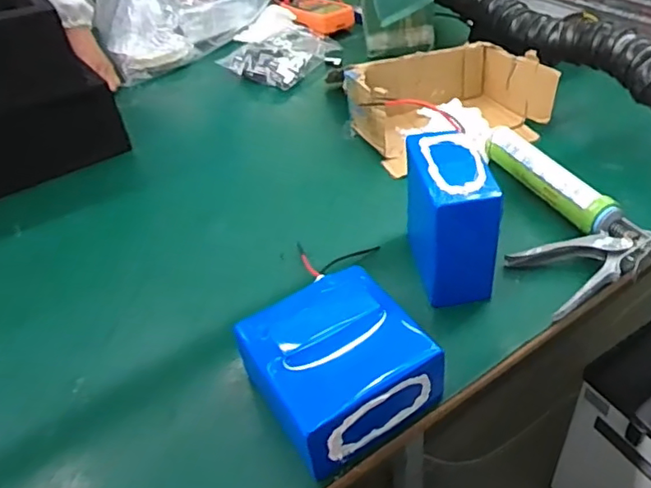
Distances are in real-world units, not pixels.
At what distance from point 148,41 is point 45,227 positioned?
0.520 metres

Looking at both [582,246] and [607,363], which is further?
[607,363]

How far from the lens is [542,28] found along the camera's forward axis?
0.927m

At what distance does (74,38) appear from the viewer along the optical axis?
3.563ft

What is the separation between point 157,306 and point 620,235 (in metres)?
0.556

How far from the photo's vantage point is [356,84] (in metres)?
0.894

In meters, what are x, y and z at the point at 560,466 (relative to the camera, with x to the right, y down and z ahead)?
(0.460, 0.433, 1.059)

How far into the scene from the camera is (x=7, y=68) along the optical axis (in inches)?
34.86

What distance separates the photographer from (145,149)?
1006 mm

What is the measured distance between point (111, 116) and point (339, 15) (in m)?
0.598

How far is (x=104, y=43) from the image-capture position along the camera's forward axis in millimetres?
1222

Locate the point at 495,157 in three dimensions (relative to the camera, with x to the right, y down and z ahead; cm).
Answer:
(25.4, -12.8, 81.7)

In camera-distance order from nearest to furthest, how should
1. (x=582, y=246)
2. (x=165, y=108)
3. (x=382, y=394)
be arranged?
(x=382, y=394)
(x=582, y=246)
(x=165, y=108)

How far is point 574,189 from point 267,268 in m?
0.412

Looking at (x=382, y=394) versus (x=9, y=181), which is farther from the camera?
(x=9, y=181)

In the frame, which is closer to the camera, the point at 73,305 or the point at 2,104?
the point at 73,305

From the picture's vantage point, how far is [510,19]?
0.978 m

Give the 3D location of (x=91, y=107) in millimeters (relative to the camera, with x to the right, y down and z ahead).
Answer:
(-343, -209, 948)

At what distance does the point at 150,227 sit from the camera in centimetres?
83.3

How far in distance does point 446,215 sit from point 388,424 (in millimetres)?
206

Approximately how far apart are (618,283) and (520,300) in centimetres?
12.0

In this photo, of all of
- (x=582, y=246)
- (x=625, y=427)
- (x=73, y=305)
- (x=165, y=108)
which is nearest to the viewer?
(x=582, y=246)

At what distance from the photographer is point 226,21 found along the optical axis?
1303mm
